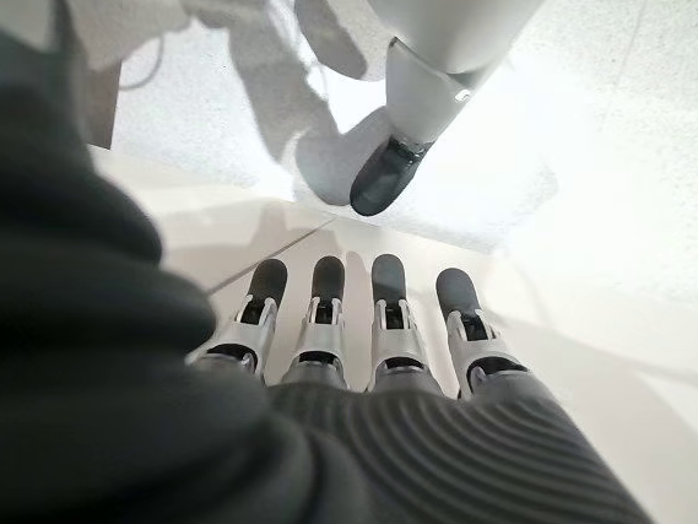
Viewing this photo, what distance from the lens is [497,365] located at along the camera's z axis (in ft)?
0.291

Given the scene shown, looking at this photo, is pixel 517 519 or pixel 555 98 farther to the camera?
pixel 555 98

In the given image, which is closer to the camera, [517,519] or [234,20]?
[517,519]

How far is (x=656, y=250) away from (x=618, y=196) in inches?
3.43

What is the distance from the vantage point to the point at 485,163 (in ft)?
1.675

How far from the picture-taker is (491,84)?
0.492 metres

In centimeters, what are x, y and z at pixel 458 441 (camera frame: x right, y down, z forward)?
(1.9, 3.1, 6.4)

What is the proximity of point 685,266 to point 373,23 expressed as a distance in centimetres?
51.3

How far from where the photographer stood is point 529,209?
513mm

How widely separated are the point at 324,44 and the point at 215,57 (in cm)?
15.7

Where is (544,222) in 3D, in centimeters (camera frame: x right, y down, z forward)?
(26.2, -5.2, 51.3)

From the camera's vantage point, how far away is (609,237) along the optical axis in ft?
1.654

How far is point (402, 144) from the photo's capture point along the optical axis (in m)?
0.471

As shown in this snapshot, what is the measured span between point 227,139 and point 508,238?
42.2 cm

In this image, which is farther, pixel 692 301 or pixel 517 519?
pixel 692 301

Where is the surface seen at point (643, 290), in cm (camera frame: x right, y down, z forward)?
(39.0, 3.8, 50.8)

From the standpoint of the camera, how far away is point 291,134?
51.6cm

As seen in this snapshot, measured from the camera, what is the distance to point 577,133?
1.608 ft

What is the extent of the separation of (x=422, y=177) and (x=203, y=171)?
1.055ft

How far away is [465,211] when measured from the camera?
20.64 inches

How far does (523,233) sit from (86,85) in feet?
2.248
